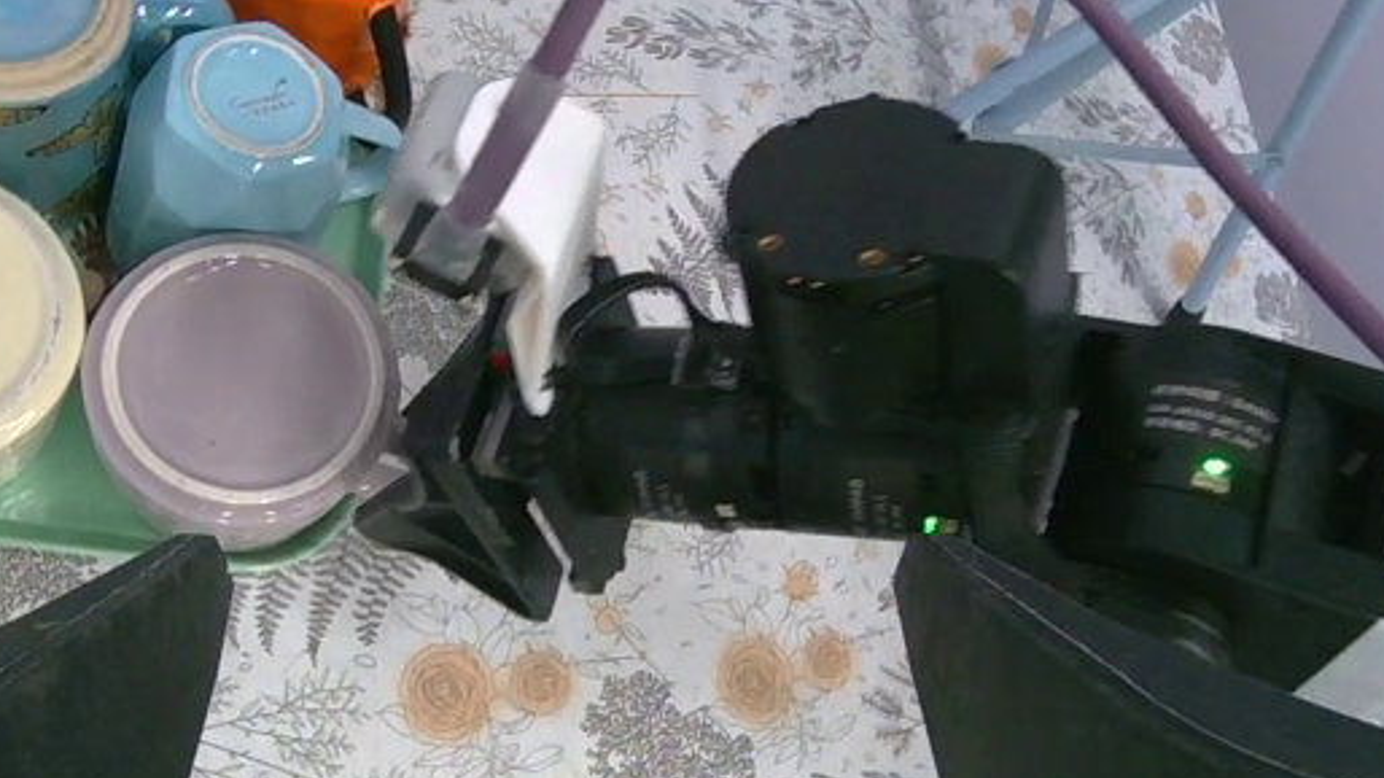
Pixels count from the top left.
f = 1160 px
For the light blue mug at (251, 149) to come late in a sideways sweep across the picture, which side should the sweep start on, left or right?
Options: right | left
right
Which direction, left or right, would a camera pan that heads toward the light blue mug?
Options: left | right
left
